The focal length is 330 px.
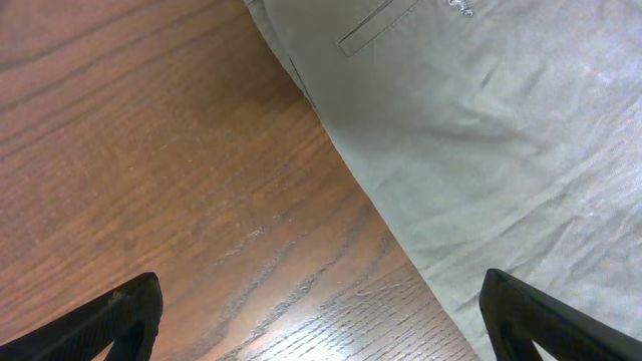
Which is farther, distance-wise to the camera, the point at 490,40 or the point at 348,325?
the point at 348,325

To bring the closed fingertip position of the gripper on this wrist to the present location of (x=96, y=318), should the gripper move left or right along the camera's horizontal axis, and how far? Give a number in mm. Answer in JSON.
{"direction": "left", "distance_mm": 48}

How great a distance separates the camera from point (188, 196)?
211 millimetres

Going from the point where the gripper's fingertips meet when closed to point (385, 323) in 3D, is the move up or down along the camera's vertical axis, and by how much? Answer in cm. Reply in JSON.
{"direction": "down", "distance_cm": 5.6}

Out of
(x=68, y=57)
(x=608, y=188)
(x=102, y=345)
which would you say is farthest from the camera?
(x=68, y=57)

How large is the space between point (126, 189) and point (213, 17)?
126 mm

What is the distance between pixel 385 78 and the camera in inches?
7.47

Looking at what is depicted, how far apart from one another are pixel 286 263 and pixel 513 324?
0.147m

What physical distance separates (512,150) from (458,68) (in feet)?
0.184

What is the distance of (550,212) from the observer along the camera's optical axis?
0.608ft

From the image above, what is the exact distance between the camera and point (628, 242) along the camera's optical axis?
0.598 ft

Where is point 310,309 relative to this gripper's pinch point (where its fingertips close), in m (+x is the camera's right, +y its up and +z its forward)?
(-0.005, -0.048, 0.113)

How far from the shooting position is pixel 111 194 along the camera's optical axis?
0.213 meters

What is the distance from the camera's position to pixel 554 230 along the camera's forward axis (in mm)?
185

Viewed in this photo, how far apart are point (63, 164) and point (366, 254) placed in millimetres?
208

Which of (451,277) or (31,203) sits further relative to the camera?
(31,203)

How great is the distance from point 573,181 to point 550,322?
0.154 meters

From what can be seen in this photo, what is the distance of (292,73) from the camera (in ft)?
0.682

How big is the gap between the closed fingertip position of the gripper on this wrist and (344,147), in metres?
0.114

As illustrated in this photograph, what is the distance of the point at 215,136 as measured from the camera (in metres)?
0.211

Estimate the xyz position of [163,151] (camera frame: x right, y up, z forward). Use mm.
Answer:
(-101, 18, 212)

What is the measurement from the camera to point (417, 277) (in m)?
0.205

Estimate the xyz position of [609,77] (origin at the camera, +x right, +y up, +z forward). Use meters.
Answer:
(0.163, 0.057, 0.181)

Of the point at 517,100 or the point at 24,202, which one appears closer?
the point at 517,100

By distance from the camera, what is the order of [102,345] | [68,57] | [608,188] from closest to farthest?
1. [102,345]
2. [608,188]
3. [68,57]

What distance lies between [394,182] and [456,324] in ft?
0.297

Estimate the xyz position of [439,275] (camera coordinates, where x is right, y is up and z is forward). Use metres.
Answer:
(0.071, -0.056, 0.190)
